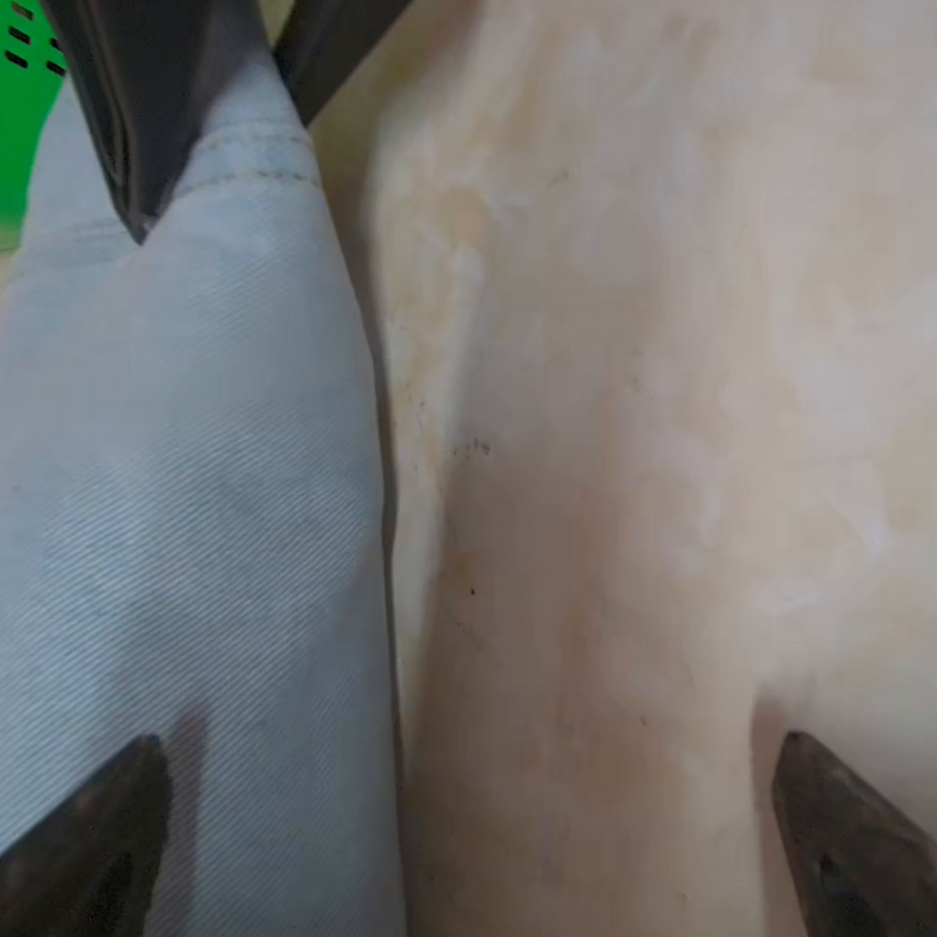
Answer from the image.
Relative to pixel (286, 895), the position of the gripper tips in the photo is higher.
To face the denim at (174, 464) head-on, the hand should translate 2 inches to the left and 1 inch up.
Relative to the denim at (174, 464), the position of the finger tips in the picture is lower.
